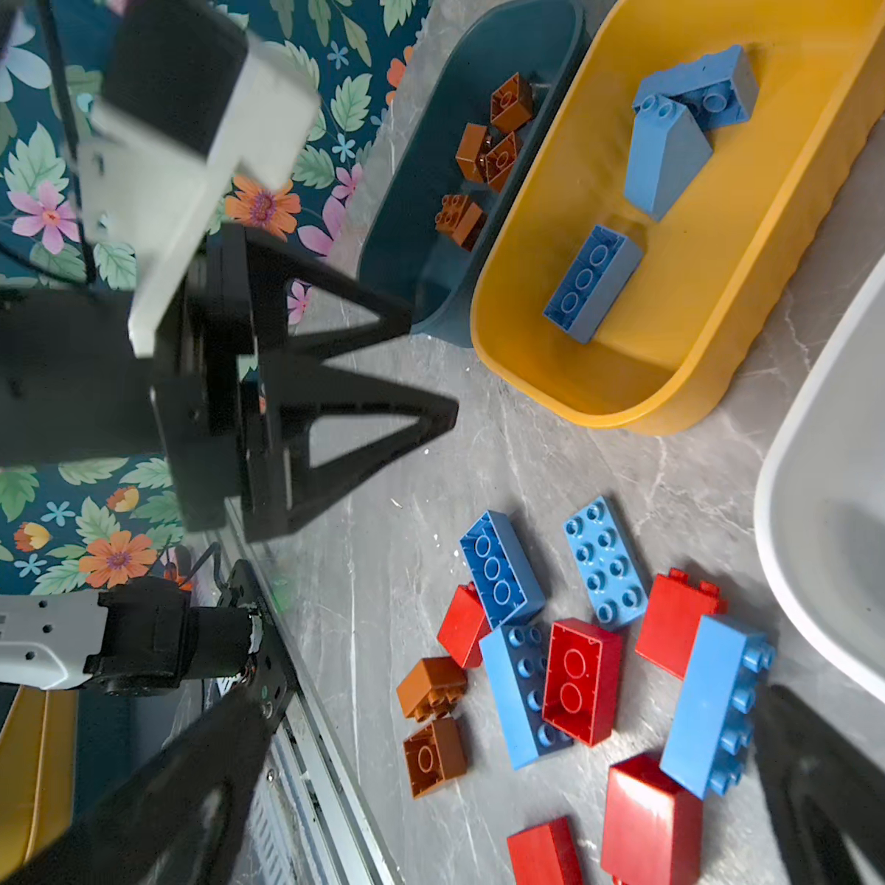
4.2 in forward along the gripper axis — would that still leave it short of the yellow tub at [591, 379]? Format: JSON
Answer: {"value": true}
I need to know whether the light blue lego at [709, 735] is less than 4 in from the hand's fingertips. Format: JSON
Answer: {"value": false}
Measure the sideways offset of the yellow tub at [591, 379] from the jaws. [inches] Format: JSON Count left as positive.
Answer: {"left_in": -2.4}
